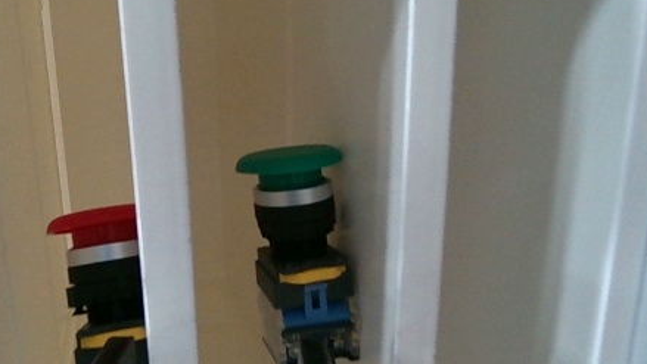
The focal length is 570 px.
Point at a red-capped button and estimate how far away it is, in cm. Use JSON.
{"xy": [99, 226], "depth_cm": 19.0}
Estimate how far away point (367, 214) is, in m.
0.182
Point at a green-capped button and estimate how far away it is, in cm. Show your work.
Position in the image: (282, 167)
Endpoints: (248, 173), (339, 161)
Apparent size = sqrt((339 - 248)^2 + (173 - 161)^2) = 92 px
Physical size ≈ 3.2 cm
Distance from the camera = focal length * physical size / apparent size = 570 * 3.2 / 92 = 19.8 cm
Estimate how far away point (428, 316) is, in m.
0.153
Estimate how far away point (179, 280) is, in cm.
13.0
